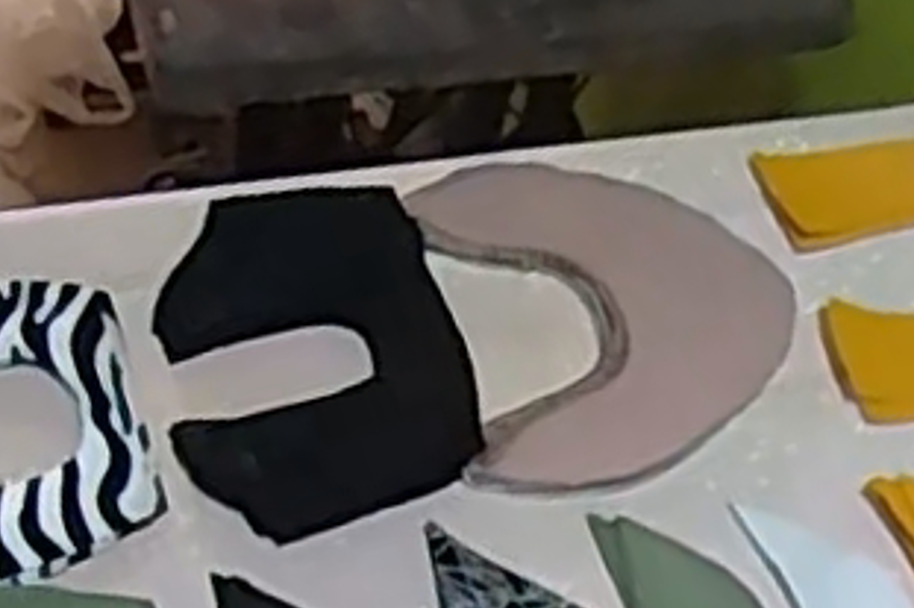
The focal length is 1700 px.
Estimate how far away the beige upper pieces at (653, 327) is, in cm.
76.9
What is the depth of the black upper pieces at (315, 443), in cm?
74.3
